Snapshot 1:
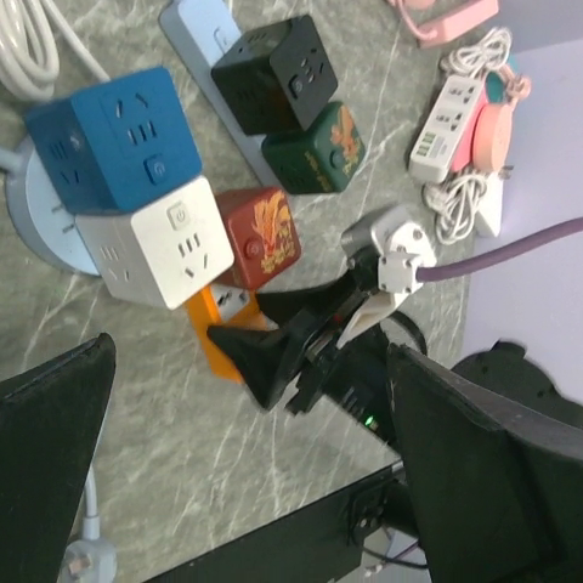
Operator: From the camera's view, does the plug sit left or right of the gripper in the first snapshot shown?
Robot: Left
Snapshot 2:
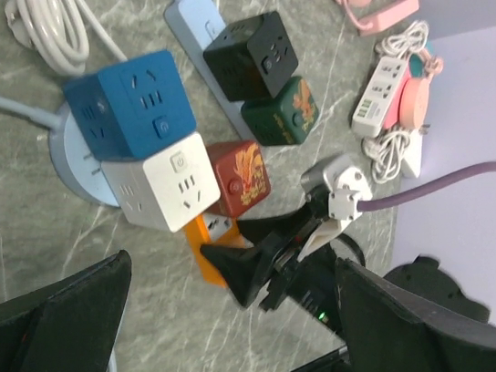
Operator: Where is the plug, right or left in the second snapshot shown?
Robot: Left
